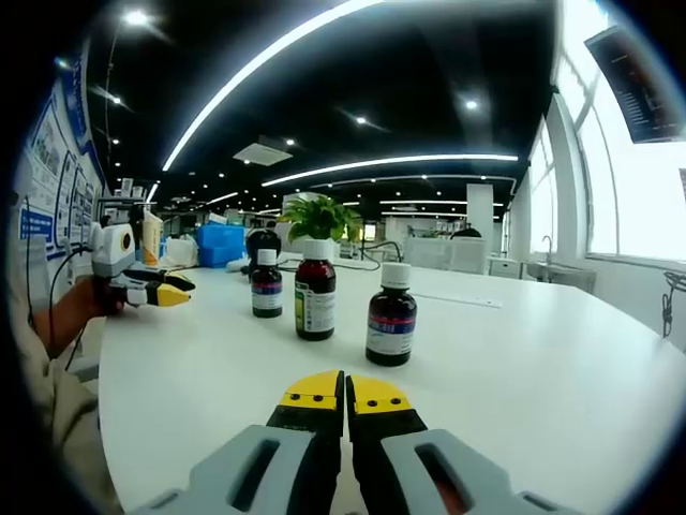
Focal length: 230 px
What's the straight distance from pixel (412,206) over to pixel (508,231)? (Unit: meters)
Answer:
around 2.724 meters
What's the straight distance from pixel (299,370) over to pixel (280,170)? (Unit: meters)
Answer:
around 5.527 meters
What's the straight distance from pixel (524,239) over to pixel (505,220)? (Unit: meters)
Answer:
around 1.741 meters
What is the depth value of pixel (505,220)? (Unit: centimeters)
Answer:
around 501.4 centimeters
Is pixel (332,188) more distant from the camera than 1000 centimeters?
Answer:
no
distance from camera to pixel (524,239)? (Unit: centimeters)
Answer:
around 355.7 centimeters
